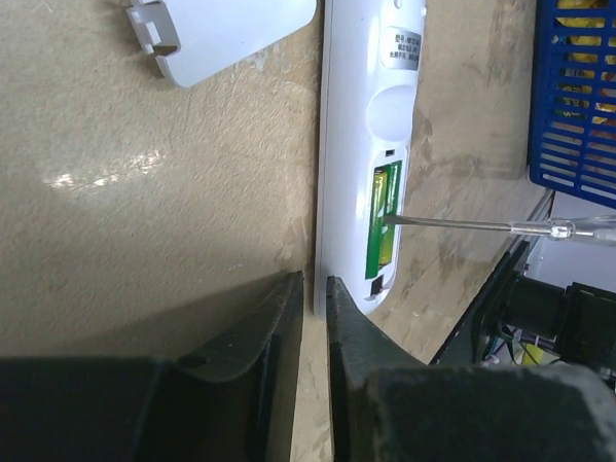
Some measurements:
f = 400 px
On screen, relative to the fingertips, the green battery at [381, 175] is higher.
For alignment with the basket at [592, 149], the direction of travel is right.
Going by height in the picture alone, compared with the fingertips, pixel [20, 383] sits lower.
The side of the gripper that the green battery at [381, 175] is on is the right.
